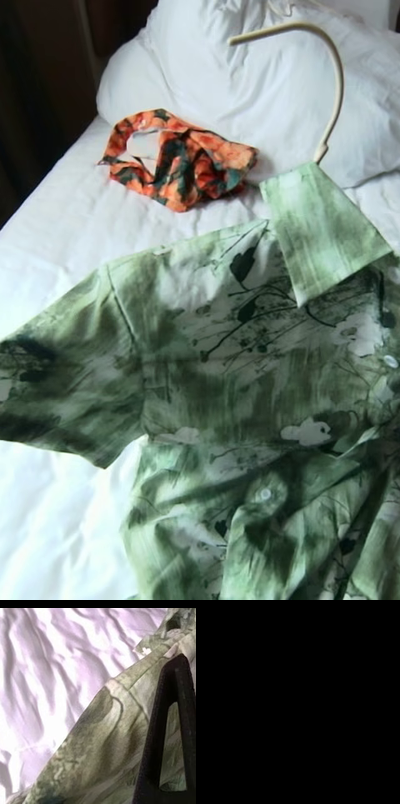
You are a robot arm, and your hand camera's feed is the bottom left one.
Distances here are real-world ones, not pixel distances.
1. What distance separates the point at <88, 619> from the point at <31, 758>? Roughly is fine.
Approximately 11 in
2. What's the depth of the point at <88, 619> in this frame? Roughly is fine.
Approximately 28 in
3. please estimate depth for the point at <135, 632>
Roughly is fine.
Approximately 28 in
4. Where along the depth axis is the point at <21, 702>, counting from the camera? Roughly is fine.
Approximately 24 in
